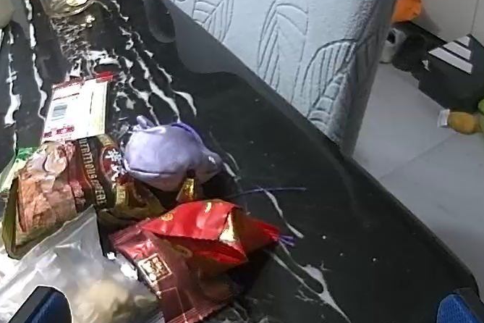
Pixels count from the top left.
gripper opening for the purple tasselled pouch	0.057 meters
3D dist the purple tasselled pouch at (160,157) to the red sachet at (217,232)	0.066 meters
distant one of the purple tasselled pouch, the red sachet at (217,232)	the purple tasselled pouch
